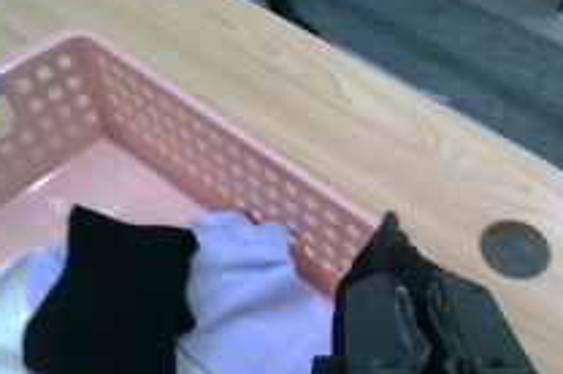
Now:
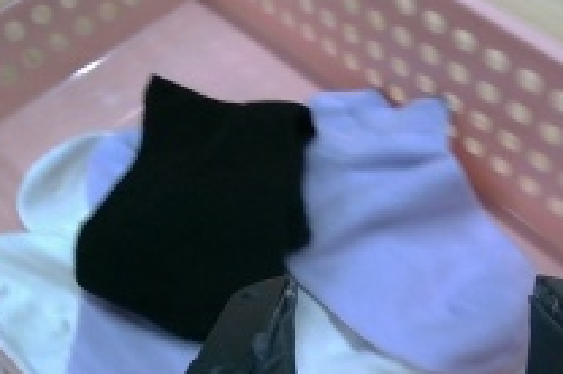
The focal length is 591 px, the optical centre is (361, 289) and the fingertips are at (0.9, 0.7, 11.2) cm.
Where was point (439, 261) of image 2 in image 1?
[287, 334]
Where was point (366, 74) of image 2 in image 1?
[235, 200]
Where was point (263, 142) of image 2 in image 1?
[158, 256]
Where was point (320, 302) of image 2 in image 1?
[202, 367]
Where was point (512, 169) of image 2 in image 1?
[334, 268]
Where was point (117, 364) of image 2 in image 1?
out of view
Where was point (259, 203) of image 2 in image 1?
[155, 302]
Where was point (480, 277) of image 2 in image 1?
[314, 344]
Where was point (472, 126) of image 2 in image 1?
[305, 239]
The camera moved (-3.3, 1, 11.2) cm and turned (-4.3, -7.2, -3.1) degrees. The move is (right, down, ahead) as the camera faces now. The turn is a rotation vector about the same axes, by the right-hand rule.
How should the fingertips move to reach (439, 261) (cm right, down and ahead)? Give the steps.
Same point in image 1: (287, 334)
Lens distortion: small
With the camera's turn undone = (287, 334) rotated by (4.3, 7.2, 3.1) degrees = (361, 287)
Parallax in x = 361 - 439 = -78 px
Pixels from centre = 361 - 361 = 0 px
Depth = (focal length × move right - pixels from centre × move ahead) / parallax = (591 × (-3.3) - 0 × 11.2) / (-78) = (-1950.3 - 0) / (-78) = -1950.3 / (-78) = 25.0 cm
Right of the camera = (x - centre x) × depth / focal length = (439 - 361) × 25.0 / 591 = 3.3 cm
Down from the camera = (y - centre y) × depth / focal length = (261 - 289) × 25.0 / 591 = -1.2 cm
From the fingertips = (right, down, depth) - fingertips = (3.3, -1.2, 25.0) - (0.9, 0.7, 11.2) = (2.4, -1.9, 13.8) cm
Would the fingertips close on that exact spot? no
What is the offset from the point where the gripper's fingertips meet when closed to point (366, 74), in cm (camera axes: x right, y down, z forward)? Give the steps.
Same point in image 1: (235, 200)
Lens distortion: small
With the camera's turn undone = (235, 200) rotated by (4.3, 7.2, 3.1) degrees = (316, 151)
Parallax in y = 151 - 74 = 77 px
Pixels from centre = 151 - 289 = -138 px
Depth = (focal length × move down - pixels from centre × move ahead) / parallax = (591 × 1 - (-138) × 11.2) / 77 = (591 - (-1545.6)) / 77 = 2136.6 / 77 = 27.7 cm
Right of the camera = (x - centre x) × depth / focal length = (366 - 361) × 27.7 / 591 = 0.2 cm
Down from the camera = (y - centre y) × depth / focal length = (74 - 289) × 27.7 / 591 = -10.1 cm
From the fingertips = (right, down, depth) - fingertips = (0.2, -10.1, 27.7) - (0.9, 0.7, 11.2) = (-0.7, -10.8, 16.5) cm
Would the fingertips close on that exact spot? no
